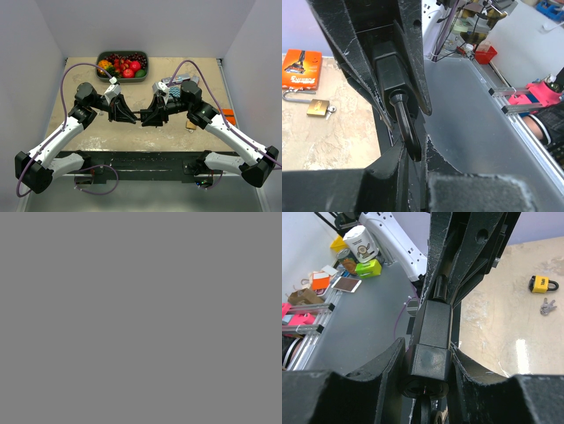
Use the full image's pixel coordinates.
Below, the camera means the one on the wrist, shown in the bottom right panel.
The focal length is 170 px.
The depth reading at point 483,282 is 22.8 inches.
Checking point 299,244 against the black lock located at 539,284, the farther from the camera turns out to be point 299,244.
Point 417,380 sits 3.1 inches from the camera.
